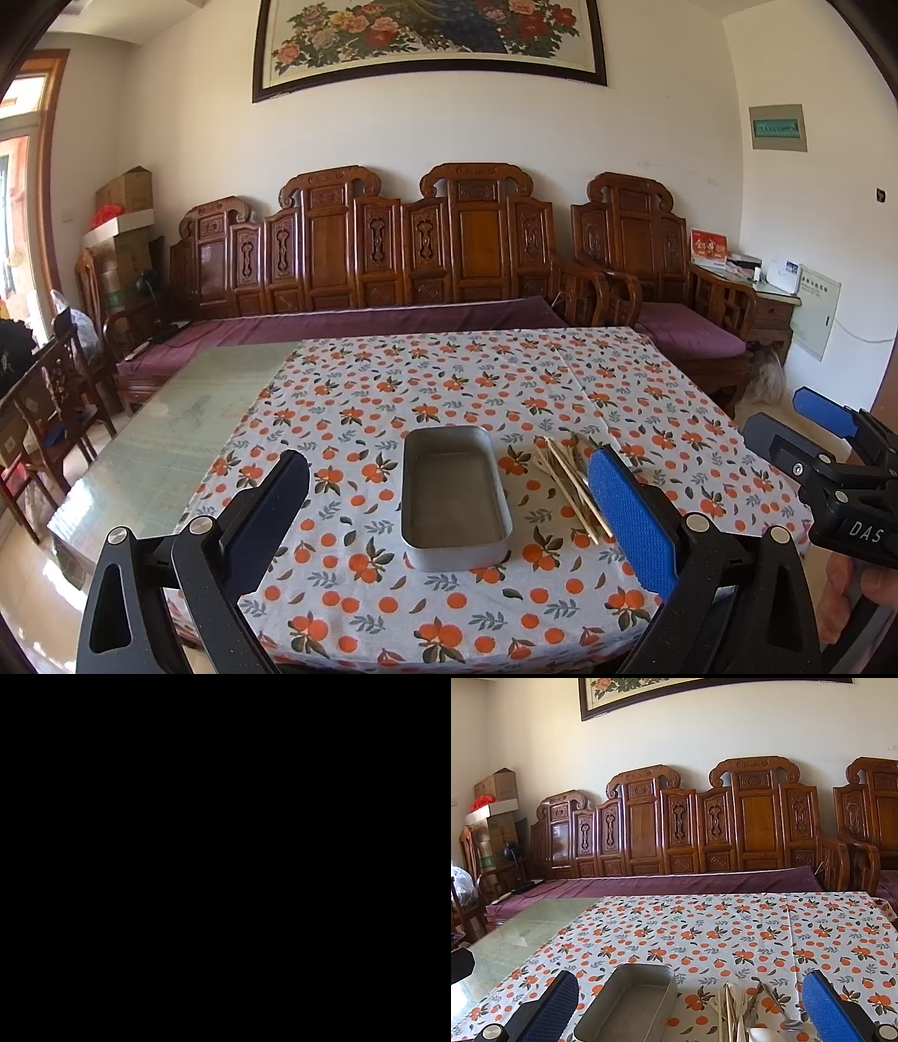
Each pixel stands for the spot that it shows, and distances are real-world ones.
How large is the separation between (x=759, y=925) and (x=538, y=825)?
1981 mm

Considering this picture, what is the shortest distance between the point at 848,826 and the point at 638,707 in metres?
1.494

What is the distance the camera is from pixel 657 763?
1696 millimetres

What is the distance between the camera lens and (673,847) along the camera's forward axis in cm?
166.4

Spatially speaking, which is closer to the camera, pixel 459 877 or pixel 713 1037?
pixel 713 1037

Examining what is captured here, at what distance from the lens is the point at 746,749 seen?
4.920 ft

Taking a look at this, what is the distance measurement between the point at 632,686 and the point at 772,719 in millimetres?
939

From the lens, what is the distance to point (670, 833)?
1670mm

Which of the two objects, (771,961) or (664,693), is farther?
(664,693)

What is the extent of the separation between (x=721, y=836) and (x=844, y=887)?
0.811 m

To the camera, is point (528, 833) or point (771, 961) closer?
point (771, 961)

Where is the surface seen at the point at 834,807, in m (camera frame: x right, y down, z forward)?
(0.921, -0.339, 1.392)

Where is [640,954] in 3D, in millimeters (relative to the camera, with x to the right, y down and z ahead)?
(-83, 227, 632)

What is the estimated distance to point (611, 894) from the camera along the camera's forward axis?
1.426 metres

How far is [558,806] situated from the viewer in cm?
197.1

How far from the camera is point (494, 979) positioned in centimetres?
57.8

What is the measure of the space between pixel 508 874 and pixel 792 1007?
2.066m

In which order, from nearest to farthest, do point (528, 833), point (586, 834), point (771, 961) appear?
point (771, 961), point (586, 834), point (528, 833)

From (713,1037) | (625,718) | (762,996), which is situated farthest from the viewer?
(625,718)

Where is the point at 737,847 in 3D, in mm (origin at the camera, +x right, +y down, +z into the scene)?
(351, -77, 1531)

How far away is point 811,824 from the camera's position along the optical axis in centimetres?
138.4

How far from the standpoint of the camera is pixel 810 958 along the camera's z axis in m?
0.509

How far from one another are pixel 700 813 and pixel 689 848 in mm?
217
